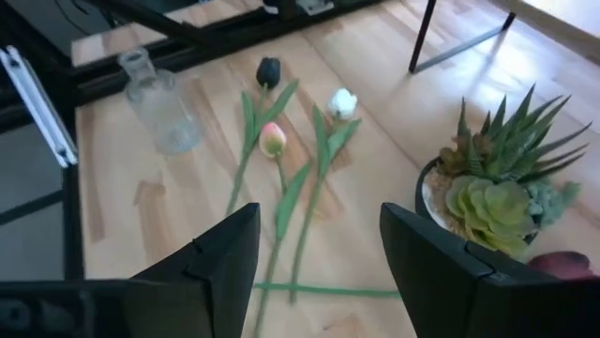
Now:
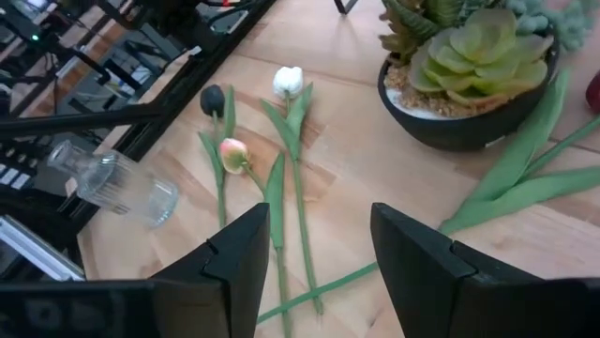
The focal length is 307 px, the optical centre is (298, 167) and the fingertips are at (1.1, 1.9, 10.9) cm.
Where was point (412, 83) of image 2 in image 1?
[447, 200]
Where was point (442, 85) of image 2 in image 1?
[465, 217]
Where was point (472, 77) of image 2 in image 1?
[485, 226]
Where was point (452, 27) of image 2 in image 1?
[491, 181]
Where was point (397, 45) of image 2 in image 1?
[448, 160]
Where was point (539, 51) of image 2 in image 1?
[527, 233]
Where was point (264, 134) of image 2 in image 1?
[300, 133]
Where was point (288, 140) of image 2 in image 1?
[322, 157]
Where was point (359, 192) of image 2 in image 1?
[359, 231]
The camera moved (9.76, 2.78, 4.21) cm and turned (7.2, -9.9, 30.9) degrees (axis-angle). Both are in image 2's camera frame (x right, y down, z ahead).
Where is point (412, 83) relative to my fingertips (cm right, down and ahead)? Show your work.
In image 1: (447, 200)
Lens distortion: small
Corrected for the turn = (447, 200) rotated by (-7.2, 9.9, -30.9) degrees = (524, 137)
Disparity in x = 524 - 412 = 112 px
Pixels from centre = 524 - 298 = 226 px
Depth = (focal length * move right - pixels from centre * move ahead) / disparity = (307 * 9.76 - 226 * 4.21) / 112 = (2996.32 - 951.46) / 112 = 2044.86 / 112 = 18.3 cm
Right of the camera = (x - centre x) * depth / focal length = (412 - 298) * 18.3 / 307 = 6.8 cm
Down from the camera = (y - centre y) * depth / focal length = (83 - 167) * 18.3 / 307 = -5.0 cm
From the fingertips = (right, down, depth) - fingertips = (6.8, -5.0, 18.3) - (1.1, 1.9, 10.9) = (5.7, -6.9, 7.4) cm
Between the fingers? no
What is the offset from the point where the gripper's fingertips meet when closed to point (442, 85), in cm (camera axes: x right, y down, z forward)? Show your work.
In image 1: (465, 217)
Lens distortion: small
Corrected for the turn = (465, 217) rotated by (-7.2, 9.9, -30.9) degrees = (555, 142)
Disparity in x = 555 - 442 = 113 px
Pixels from centre = 555 - 298 = 257 px
Depth = (focal length * move right - pixels from centre * move ahead) / disparity = (307 * 9.76 - 257 * 4.21) / 113 = (2996.32 - 1081.97) / 113 = 1914.35 / 113 = 16.9 cm
Right of the camera = (x - centre x) * depth / focal length = (442 - 298) * 16.9 / 307 = 7.9 cm
Down from the camera = (y - centre y) * depth / focal length = (85 - 167) * 16.9 / 307 = -4.5 cm
From the fingertips = (right, down, depth) - fingertips = (7.9, -4.5, 16.9) - (1.1, 1.9, 10.9) = (6.8, -6.4, 6.0) cm
Between the fingers? no
